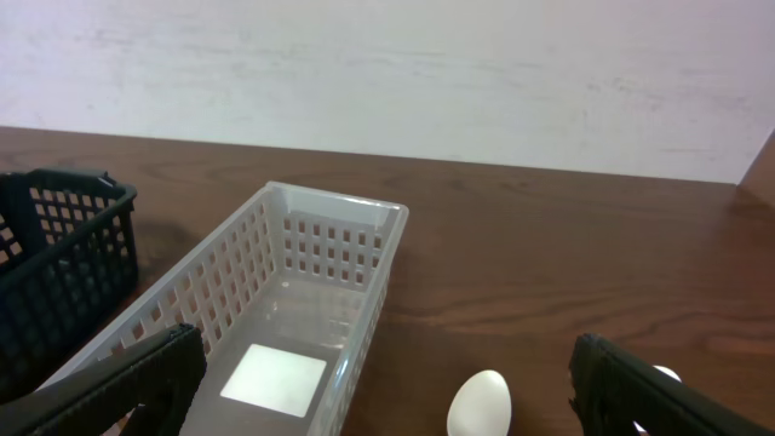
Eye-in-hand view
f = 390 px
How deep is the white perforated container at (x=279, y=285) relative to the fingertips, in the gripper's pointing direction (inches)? 8.8in
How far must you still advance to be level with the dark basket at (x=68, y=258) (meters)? 0.160m
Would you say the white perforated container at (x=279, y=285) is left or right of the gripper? Left
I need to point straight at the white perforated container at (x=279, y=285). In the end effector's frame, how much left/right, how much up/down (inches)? 3.8in left / 5.2in down
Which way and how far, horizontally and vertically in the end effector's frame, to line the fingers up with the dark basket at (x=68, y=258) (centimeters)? 22.0cm left / 6.8cm down
